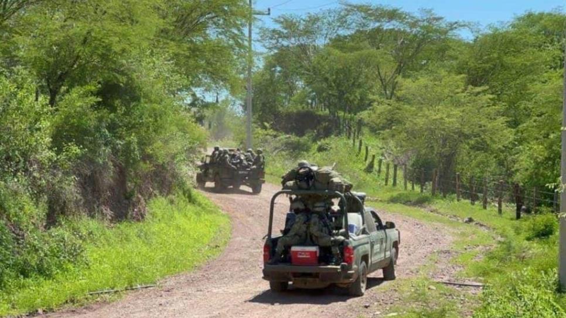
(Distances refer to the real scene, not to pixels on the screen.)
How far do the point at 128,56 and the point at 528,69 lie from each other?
33149 millimetres

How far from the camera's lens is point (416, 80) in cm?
4450

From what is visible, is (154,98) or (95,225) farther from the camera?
(154,98)

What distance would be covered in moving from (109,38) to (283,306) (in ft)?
29.7

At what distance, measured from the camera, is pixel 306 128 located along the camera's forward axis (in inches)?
2479

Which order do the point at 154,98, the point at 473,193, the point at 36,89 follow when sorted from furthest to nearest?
1. the point at 473,193
2. the point at 154,98
3. the point at 36,89

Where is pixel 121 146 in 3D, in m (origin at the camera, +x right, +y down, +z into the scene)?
(-4.38, -0.34, 20.42)

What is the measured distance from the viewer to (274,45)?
2419 inches

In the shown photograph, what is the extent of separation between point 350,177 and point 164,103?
2435cm

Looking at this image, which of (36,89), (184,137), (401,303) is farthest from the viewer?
(184,137)

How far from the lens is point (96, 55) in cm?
1867

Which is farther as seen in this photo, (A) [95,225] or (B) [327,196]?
(A) [95,225]

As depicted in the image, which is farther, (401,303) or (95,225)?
(95,225)

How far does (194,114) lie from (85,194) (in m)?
18.5

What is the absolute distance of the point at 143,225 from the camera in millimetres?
20609

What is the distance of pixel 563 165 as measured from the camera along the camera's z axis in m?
12.5

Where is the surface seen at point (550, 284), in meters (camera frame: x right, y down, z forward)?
(4.52, 2.14, 12.74)

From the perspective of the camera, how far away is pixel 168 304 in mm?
13102

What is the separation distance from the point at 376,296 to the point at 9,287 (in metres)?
6.49

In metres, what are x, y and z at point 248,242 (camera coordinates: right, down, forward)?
(-1.07, 2.57, 23.16)

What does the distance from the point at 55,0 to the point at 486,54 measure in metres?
35.5

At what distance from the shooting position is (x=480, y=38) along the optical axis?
166ft

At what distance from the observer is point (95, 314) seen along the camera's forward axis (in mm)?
12539
